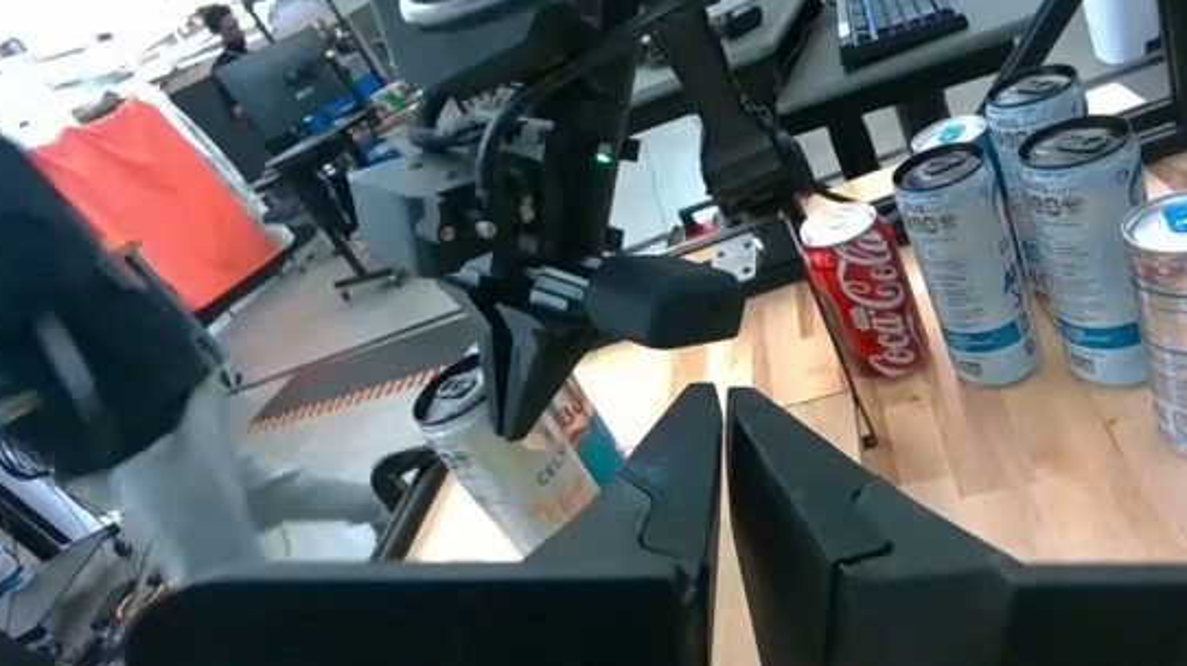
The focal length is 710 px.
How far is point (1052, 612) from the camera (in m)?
0.04
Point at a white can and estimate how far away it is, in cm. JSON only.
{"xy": [1080, 156], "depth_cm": 36.4}
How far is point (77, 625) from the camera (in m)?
2.64
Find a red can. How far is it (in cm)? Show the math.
Position in the image: (857, 272)
Opposite edges: (835, 204), (890, 375)
Span in pixels = sqrt((890 - 835)^2 + (375 - 204)^2) = 180 px
True span: about 12.9 cm
Depth = focal length * true span / span in pixels = 710 * 12.9 / 180 = 50.9 cm
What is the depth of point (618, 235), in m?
0.32
